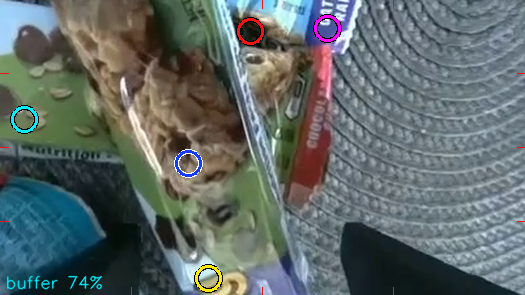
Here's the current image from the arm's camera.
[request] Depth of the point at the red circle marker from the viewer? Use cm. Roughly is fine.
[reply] Approximately 10 centimetres.
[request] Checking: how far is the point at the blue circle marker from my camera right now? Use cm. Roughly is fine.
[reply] Its depth is about 8 centimetres.
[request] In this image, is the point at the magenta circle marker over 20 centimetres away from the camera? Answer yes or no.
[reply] no
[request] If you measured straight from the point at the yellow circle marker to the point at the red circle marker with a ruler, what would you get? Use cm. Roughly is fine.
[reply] Roughly 6 centimetres.
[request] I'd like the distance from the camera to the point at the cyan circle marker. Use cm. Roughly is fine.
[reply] I'd say 8 centimetres.
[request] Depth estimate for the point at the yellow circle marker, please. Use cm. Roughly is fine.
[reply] 9 centimetres.
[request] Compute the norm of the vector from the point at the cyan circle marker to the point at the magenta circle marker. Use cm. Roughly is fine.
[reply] That's roughly 7 centimetres.
